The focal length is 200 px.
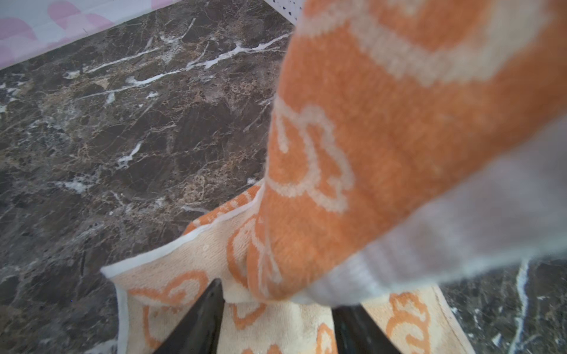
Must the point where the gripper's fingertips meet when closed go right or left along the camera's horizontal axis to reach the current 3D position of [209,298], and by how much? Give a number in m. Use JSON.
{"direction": "left", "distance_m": 0.026}

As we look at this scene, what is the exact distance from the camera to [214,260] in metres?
0.13

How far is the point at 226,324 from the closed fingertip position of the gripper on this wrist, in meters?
0.08

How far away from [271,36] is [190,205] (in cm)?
23.1

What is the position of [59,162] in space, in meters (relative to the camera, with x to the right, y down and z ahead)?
(-0.199, -0.012, 0.182)

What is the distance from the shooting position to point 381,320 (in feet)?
0.50

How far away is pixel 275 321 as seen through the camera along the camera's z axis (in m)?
0.14

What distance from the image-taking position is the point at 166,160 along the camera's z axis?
19.0 cm

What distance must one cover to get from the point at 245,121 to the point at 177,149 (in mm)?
73

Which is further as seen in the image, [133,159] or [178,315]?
[133,159]

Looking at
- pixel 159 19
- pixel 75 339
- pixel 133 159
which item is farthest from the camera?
pixel 159 19

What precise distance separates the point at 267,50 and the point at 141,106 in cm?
16.2

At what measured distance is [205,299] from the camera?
0.257ft

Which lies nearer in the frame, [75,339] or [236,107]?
[75,339]

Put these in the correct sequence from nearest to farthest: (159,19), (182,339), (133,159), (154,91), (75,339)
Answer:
1. (182,339)
2. (75,339)
3. (133,159)
4. (154,91)
5. (159,19)

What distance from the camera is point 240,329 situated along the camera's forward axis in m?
0.14

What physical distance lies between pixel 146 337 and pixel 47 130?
20.4 cm

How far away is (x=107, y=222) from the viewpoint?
0.544 feet

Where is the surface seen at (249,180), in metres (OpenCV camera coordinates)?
(-0.026, 0.003, 0.189)

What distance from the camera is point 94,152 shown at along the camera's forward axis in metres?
0.19

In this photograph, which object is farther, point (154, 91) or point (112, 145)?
point (154, 91)

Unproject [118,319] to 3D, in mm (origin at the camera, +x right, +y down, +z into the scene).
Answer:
(-113, 96, 143)

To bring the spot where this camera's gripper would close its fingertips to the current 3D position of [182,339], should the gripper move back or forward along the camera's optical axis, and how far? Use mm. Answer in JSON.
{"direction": "back", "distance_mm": 33}

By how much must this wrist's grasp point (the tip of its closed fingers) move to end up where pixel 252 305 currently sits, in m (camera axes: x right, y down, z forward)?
(-0.016, 0.037, 0.051)

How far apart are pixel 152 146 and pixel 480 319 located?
322 mm

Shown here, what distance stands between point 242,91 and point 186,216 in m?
0.14

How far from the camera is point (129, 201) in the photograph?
174 mm
